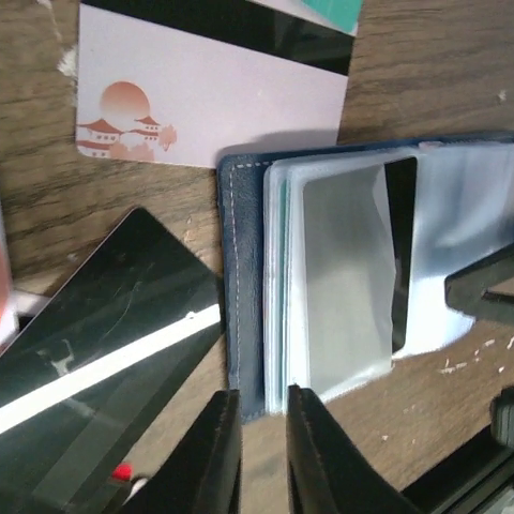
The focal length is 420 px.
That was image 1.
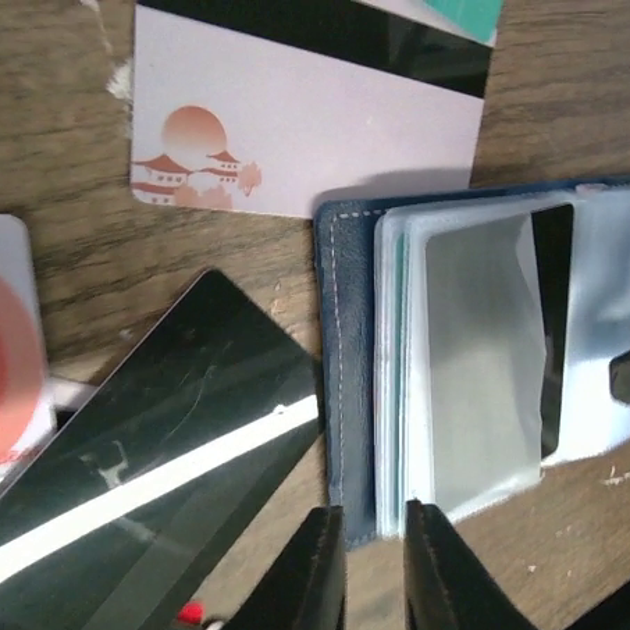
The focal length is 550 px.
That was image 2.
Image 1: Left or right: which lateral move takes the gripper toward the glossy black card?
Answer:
Left
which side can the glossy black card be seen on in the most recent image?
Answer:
Left
